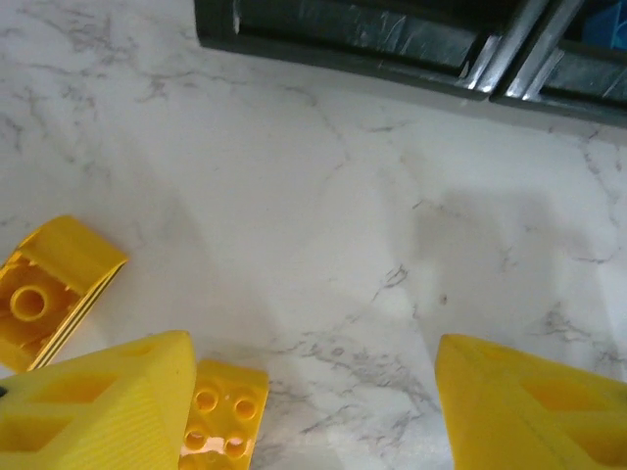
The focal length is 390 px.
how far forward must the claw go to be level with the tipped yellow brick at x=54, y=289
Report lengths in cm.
The tipped yellow brick at x=54, y=289 is 4.7 cm ahead.
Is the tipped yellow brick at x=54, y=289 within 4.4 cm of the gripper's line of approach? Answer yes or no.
no
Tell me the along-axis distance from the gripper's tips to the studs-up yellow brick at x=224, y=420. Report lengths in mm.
I'd say 28 mm.
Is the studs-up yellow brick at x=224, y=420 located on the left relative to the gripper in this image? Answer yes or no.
yes
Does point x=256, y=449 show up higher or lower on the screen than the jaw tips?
Point x=256, y=449 is lower in the image.
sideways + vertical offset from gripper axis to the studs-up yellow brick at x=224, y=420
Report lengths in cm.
Move 3.7 cm to the left and 6.9 cm down.
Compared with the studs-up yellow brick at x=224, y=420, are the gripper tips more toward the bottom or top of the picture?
The gripper tips are closer to the top edge than the studs-up yellow brick at x=224, y=420.
